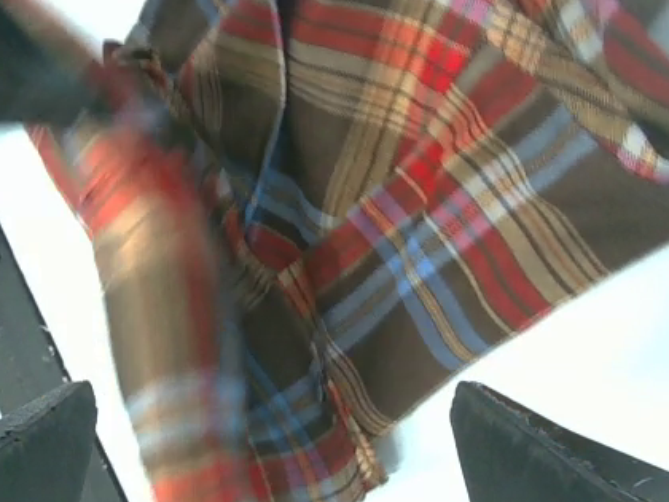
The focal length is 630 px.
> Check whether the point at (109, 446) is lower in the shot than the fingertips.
Yes.
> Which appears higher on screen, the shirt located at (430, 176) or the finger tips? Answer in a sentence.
In the photo, the shirt located at (430, 176) appears higher than the finger tips.
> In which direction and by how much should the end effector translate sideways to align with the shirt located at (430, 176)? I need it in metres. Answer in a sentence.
The side offset from the fingertips to the shirt located at (430, 176) works out to 0.064 metres to the right.
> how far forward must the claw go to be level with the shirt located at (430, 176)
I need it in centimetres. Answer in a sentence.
Ignoring sideways offset, the shirt located at (430, 176) is ahead of the fingertips along the gripper's pointing direction by 12.3 centimetres.
